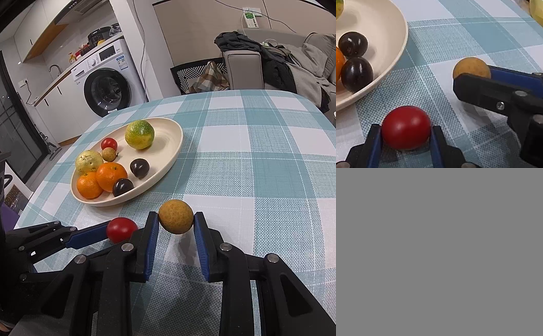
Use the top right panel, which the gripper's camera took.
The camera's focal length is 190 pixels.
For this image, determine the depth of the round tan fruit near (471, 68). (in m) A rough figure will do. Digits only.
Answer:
0.13
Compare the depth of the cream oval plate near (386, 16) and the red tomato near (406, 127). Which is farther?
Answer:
cream oval plate
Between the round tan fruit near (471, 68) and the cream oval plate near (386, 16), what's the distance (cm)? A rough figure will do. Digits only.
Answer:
12
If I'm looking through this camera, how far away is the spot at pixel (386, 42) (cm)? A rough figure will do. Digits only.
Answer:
18
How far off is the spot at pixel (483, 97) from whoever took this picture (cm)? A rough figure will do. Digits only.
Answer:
11
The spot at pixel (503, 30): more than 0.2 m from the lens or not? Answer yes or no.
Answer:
Yes
